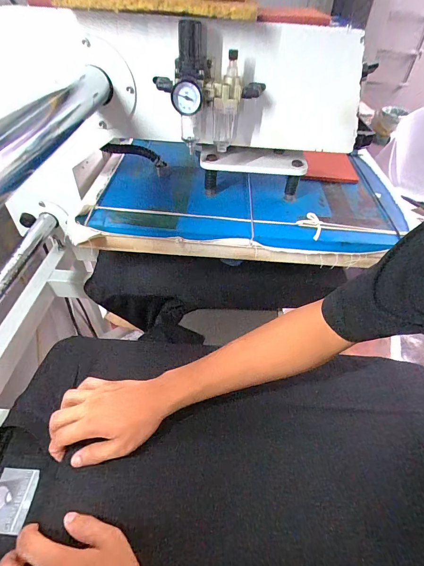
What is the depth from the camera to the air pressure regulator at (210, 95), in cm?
42.5
